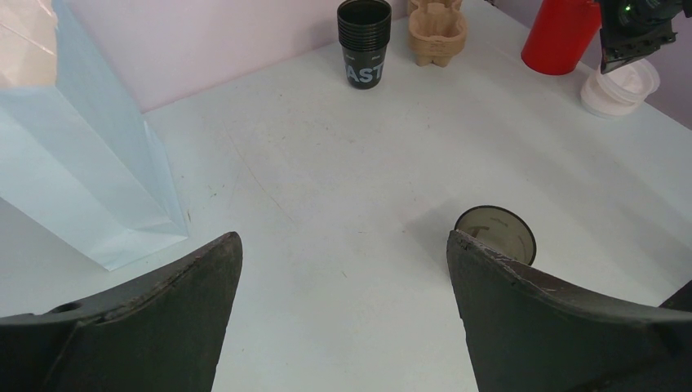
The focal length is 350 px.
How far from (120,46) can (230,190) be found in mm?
295

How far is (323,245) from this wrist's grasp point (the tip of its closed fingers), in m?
0.34

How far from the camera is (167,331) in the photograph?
88 mm

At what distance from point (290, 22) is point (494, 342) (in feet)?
2.33

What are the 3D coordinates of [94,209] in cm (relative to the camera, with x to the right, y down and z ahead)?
(-28.8, 1.3, 39.4)

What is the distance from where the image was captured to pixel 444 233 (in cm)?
49.2

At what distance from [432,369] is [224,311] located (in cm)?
34.4

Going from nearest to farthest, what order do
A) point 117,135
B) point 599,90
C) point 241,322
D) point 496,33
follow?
point 117,135, point 241,322, point 599,90, point 496,33

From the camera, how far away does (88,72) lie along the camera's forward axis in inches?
14.94

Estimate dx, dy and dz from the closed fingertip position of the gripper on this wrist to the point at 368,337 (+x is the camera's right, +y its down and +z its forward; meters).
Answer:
(0.026, 0.150, 0.271)

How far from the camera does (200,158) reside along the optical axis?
0.58 metres

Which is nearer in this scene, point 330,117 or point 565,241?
point 565,241

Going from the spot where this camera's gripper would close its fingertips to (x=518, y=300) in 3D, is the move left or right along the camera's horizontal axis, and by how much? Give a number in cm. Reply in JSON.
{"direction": "right", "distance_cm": 4.4}

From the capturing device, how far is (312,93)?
66.5 cm

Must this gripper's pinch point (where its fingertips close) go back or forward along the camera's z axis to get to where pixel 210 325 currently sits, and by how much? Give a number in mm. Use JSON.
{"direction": "back", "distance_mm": 35}

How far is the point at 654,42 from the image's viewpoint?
46.2 cm

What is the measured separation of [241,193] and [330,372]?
291 mm

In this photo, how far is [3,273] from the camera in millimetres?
483

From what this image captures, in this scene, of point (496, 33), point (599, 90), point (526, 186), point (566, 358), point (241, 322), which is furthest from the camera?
point (496, 33)

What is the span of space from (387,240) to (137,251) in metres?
0.34

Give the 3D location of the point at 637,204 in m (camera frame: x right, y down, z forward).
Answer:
(0.425, 0.010, 0.509)

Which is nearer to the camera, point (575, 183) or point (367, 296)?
point (367, 296)

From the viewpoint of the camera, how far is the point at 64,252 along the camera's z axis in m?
0.50

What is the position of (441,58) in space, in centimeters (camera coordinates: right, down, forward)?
(17.9, -26.7, 67.1)

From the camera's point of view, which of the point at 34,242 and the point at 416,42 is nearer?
the point at 34,242

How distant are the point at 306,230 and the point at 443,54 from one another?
0.42 m

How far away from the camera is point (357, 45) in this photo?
0.57 m
